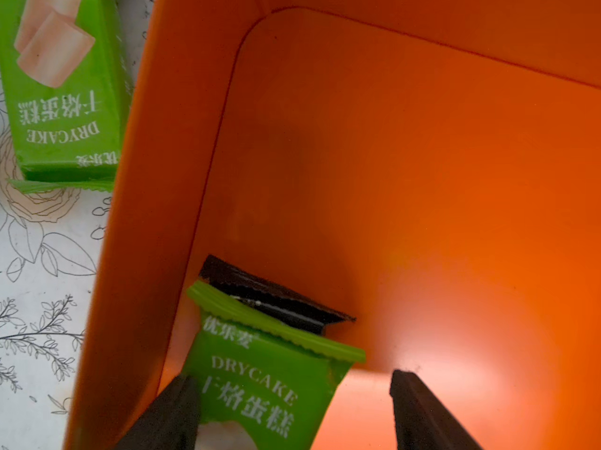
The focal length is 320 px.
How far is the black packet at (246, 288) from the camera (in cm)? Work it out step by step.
True size ≈ 4.8 cm
Edges: (201, 268), (328, 324)
Apparent size = √((328 - 201)² + (324 - 268)²) = 139 px
Distance = focal length · true size / apparent size = 320 · 4.8 / 139 = 11.1 cm
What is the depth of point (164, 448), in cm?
7.0
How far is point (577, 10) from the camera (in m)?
0.076
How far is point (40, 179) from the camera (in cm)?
11.9
